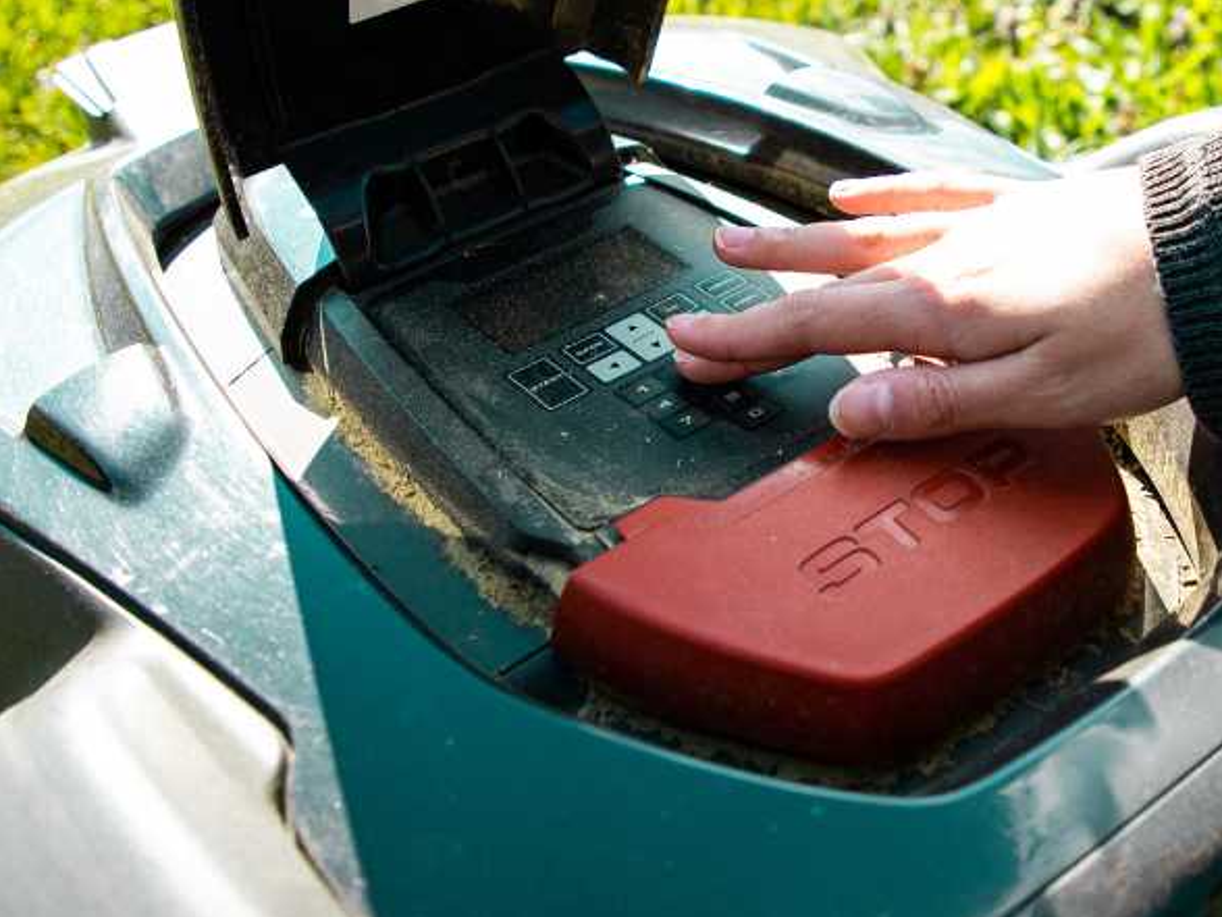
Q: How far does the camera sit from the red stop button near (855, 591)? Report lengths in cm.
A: About 78.7 centimeters from the camera.
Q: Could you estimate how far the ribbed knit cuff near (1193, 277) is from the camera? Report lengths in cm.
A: Maybe 79.3 centimeters.
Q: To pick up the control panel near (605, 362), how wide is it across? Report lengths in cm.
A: Somewhere near 15.3 centimeters.
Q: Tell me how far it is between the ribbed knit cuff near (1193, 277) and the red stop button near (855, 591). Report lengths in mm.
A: 131 millimeters
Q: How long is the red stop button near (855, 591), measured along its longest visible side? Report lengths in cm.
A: 16.4 centimeters end to end.
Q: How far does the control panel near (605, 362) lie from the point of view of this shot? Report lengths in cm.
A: I'd estimate 90.0 centimeters.
